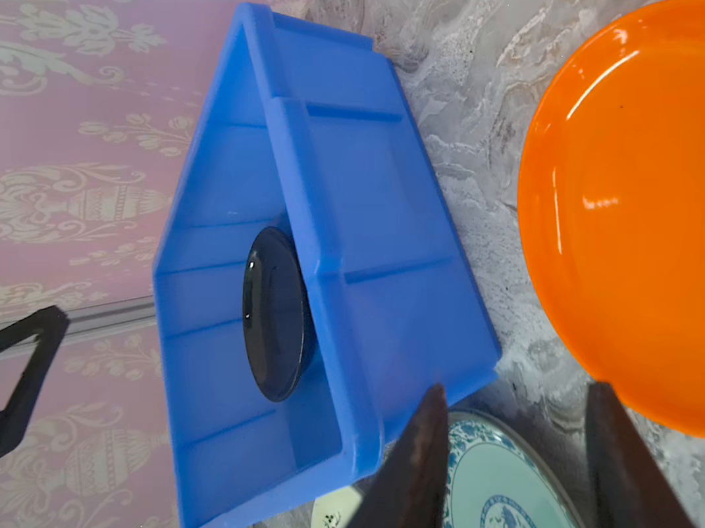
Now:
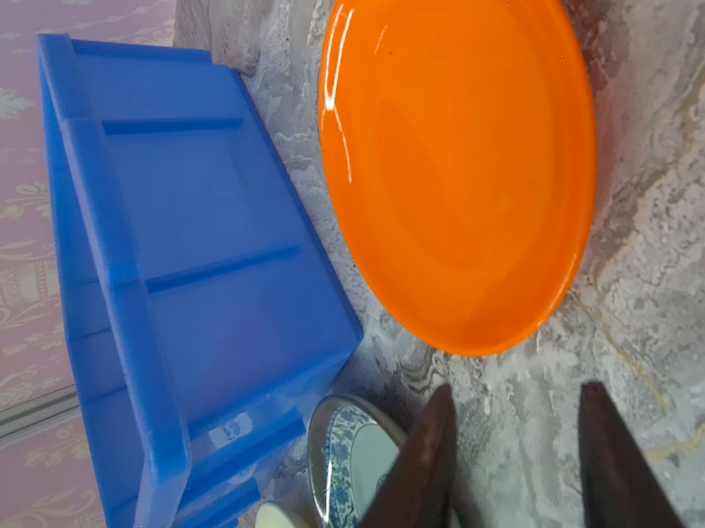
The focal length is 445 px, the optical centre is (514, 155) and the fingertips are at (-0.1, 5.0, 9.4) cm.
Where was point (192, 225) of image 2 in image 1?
[370, 221]
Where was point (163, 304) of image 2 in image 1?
[354, 298]
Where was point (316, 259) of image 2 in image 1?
[463, 271]
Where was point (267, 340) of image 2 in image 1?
[431, 350]
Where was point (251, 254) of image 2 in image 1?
[418, 260]
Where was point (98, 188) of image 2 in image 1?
[307, 175]
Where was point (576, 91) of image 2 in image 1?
out of view
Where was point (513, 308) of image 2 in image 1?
out of view
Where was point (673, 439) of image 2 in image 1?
out of view
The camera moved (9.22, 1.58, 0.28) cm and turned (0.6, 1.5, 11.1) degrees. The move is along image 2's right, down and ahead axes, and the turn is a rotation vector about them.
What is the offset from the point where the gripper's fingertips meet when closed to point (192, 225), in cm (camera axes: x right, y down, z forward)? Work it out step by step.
Same point in image 1: (370, 221)
Lens distortion: small
With the camera's turn undone = (370, 221) rotated by (-0.6, -1.5, -11.1) degrees = (373, 254)
Shift in x = 373 - 192 = 181 px
Pixels from centre = 373 - 514 = -141 px
Depth = (focal length * move right - pixels from centre * move ahead) / shift = (445 * 9.22 - (-141) * 0.28) / 181 = (4102.9 - (-39.48)) / 181 = 4142.38 / 181 = 22.9 cm
Right of the camera ≈ -16.6 cm
Down from the camera ≈ 3.4 cm
Offset = (right, down, depth) - fingertips = (-16.6, 3.4, 22.9) - (-0.1, 5.0, 9.4) = (-16.5, -1.6, 13.5) cm
Would the fingertips close on that exact spot? no
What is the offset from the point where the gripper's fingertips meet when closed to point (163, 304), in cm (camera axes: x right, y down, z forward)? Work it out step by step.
Same point in image 1: (354, 298)
Lens distortion: small
With the camera's turn undone = (354, 298) rotated by (-0.6, -1.5, -11.1) degrees = (372, 334)
Shift in x = 372 - 163 = 209 px
Pixels from centre = 372 - 514 = -142 px
Depth = (focal length * move right - pixels from centre * move ahead) / shift = (445 * 9.22 - (-142) * 0.28) / 209 = (4102.9 - (-39.76)) / 209 = 4142.66 / 209 = 19.8 cm
Right of the camera ≈ -15.7 cm
Down from the camera ≈ 6.2 cm
Offset = (right, down, depth) - fingertips = (-15.7, 6.2, 19.8) - (-0.1, 5.0, 9.4) = (-15.6, 1.2, 10.4) cm
Would the fingertips close on that exact spot? no
